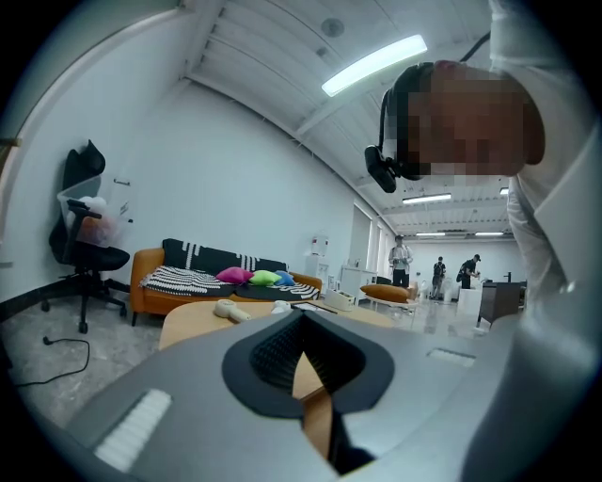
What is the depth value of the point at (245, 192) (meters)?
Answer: 1.74 meters
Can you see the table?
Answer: yes
